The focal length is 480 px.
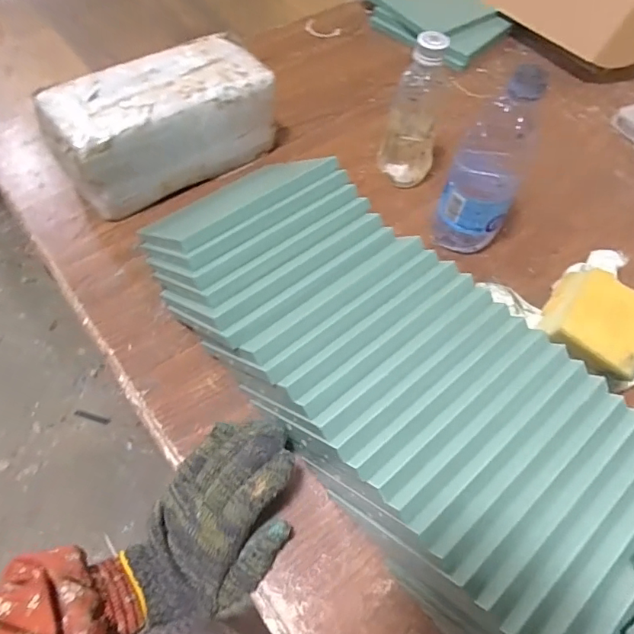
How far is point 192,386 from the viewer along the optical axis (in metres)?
0.426

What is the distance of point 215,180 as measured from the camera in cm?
55.3

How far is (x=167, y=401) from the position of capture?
41.6cm

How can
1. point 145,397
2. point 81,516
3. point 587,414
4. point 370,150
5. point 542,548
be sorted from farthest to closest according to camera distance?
point 81,516, point 370,150, point 145,397, point 587,414, point 542,548

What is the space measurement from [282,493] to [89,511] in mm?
954

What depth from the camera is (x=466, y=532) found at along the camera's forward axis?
0.280 meters

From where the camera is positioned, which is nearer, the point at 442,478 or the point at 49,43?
the point at 442,478

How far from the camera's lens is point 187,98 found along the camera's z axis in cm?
46.6

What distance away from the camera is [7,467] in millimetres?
1146

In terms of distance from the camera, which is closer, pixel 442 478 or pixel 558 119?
pixel 442 478

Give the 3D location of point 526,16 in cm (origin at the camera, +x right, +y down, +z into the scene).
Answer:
(31.8, -45.6, 73.2)

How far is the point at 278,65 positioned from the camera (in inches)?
26.68

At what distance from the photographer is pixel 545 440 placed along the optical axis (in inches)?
12.34

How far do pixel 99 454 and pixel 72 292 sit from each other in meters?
0.855

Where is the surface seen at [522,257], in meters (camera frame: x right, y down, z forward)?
(0.228, -0.066, 0.536)

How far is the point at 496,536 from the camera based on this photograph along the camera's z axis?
281 mm

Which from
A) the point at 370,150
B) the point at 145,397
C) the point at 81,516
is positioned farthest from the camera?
the point at 81,516

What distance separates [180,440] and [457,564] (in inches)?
9.29

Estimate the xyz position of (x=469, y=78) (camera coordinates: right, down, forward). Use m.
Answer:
(0.216, -0.336, 0.682)

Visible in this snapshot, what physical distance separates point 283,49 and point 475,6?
1.021ft

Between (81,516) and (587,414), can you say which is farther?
(81,516)

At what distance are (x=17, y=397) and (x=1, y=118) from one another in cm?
84.9

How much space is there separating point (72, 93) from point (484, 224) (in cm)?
40.9
